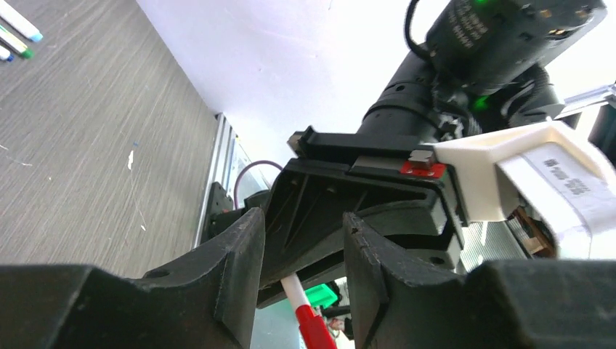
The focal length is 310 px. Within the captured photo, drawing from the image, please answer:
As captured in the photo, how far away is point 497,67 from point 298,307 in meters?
0.160

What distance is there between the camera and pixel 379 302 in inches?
2.79

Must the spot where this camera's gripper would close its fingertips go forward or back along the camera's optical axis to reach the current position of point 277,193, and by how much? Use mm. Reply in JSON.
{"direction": "forward", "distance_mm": 50}

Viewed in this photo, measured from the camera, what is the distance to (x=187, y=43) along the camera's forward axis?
608 millimetres

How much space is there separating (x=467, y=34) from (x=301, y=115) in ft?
2.026

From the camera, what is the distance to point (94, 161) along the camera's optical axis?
35.2 cm

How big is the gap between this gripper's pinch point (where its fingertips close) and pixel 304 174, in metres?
0.042

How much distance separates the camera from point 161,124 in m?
0.497

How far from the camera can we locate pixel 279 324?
0.715 metres

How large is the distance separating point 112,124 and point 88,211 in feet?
0.410

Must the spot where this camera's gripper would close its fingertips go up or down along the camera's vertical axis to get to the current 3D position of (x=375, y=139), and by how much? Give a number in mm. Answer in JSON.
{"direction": "up", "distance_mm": 37}

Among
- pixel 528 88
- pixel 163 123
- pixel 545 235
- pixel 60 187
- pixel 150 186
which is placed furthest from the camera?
pixel 163 123

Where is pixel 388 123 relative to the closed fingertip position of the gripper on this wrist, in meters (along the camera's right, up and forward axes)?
(0.049, 0.049, 0.034)

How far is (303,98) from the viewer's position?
72.9cm

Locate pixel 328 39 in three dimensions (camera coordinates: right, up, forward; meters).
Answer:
(0.042, 0.278, 0.636)

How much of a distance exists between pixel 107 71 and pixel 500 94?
45.2cm

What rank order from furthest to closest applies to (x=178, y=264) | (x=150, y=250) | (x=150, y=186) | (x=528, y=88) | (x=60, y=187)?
(x=150, y=186) → (x=150, y=250) → (x=60, y=187) → (x=528, y=88) → (x=178, y=264)

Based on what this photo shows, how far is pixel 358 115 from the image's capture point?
77.6 centimetres

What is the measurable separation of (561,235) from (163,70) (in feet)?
1.951

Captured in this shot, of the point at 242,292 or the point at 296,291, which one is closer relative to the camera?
the point at 242,292

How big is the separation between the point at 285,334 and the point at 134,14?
2.342 feet

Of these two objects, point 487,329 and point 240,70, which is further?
point 240,70

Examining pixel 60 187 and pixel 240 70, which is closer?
pixel 60 187

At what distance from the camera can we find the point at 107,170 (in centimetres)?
36.6

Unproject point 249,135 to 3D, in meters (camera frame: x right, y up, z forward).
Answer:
(-0.147, 0.103, 0.794)

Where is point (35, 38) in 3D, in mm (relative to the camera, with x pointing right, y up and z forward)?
(-278, 141, 317)

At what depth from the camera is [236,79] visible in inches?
26.81
